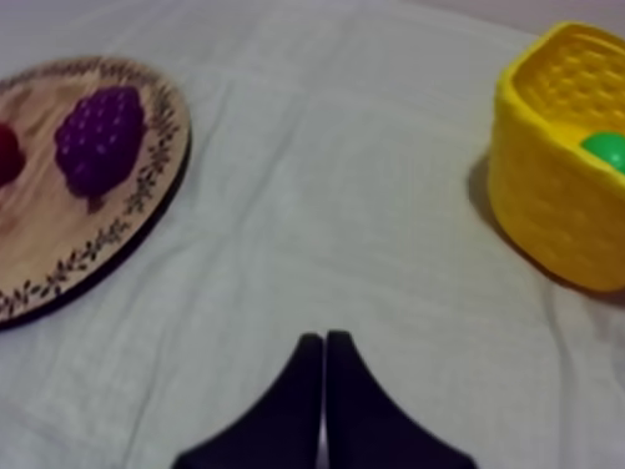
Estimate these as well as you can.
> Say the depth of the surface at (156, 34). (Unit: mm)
474
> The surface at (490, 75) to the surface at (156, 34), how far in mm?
355
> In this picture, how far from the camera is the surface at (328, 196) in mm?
339
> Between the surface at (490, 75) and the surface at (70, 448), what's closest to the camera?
surface at (70, 448)
